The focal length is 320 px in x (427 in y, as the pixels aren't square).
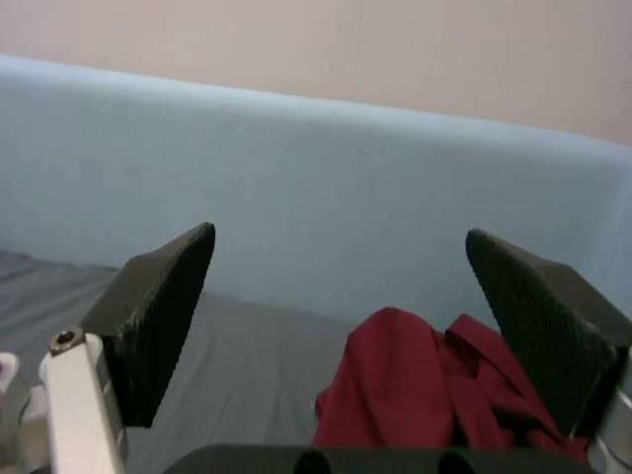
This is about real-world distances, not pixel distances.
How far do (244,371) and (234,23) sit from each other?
2.013ft

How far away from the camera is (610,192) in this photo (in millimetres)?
623

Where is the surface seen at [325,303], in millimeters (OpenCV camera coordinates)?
(27, 103, 686)

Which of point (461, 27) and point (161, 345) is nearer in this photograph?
point (161, 345)

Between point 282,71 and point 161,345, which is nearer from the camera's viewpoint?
point 161,345

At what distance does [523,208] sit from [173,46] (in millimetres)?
844

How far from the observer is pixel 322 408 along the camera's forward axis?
1.377 ft

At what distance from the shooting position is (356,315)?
27.00 inches

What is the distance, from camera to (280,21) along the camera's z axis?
29.84 inches

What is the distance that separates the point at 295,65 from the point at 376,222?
0.359 m

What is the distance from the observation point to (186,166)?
2.229 ft

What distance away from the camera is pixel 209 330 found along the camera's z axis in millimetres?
568

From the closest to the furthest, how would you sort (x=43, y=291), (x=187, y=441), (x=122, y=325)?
1. (x=122, y=325)
2. (x=187, y=441)
3. (x=43, y=291)

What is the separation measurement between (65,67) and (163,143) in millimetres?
278

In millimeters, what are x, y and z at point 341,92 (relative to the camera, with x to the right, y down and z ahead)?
(70, -271, 783)

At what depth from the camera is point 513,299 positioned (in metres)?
0.099

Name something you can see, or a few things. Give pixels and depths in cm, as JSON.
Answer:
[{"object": "crumpled dark red shirt", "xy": [415, 396], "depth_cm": 37.9}, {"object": "grey sofa seat", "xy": [248, 375], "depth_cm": 49.0}]

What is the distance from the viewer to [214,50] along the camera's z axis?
0.782m
